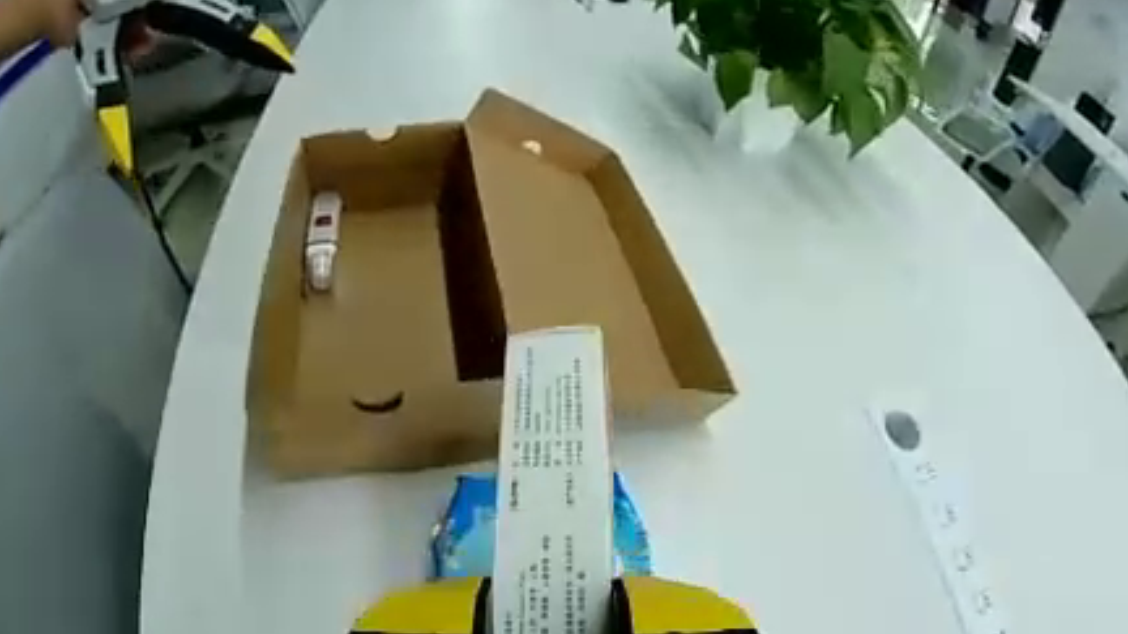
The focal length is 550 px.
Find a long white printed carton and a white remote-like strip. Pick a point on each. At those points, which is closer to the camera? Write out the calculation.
Long white printed carton: at (557, 504), depth ≈ 12.4 cm
White remote-like strip: at (943, 530), depth ≈ 34.2 cm
Comparison: 12.4 < 34.2
Answer: long white printed carton
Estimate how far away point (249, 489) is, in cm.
32.0
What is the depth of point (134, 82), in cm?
143.8
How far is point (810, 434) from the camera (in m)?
0.395
